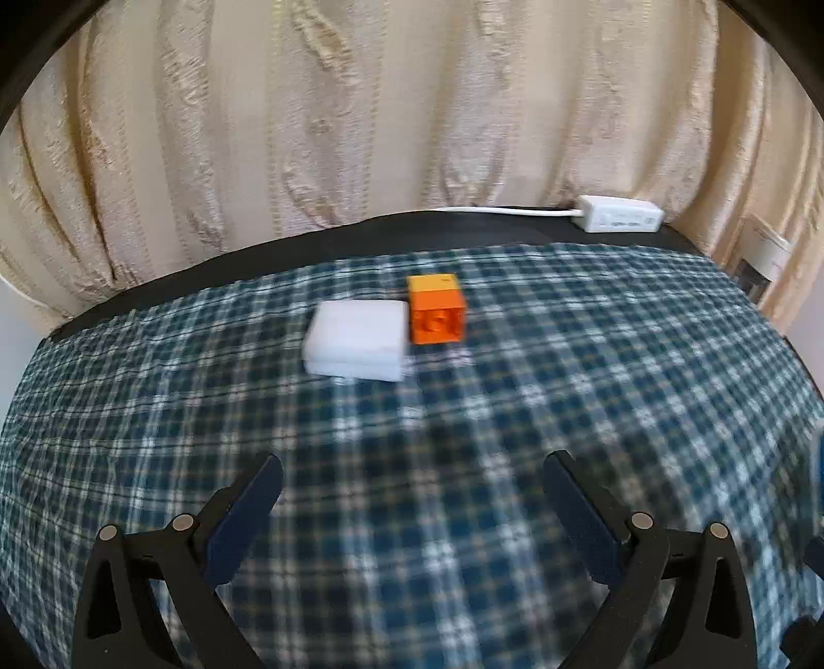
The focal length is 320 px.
Width across the orange block near x=436, y=298, please. Use a full sentence.
Answer:
The breadth of the orange block near x=436, y=298 is about 35 millimeters.
The white foam block near x=356, y=337 width? Use a full sentence.
Answer:
The white foam block near x=356, y=337 measures 60 millimeters across.
Which is farther out, the plaid cloth or the white foam block near x=356, y=337? Use a full sentence.
Answer:
As for the plaid cloth and the white foam block near x=356, y=337, the farther away is the white foam block.
Say how far the white foam block near x=356, y=337 is from the orange block near x=436, y=298. Reply in plain English.
Answer:
Straight-line distance, the white foam block near x=356, y=337 to the orange block near x=436, y=298: 58 millimeters.
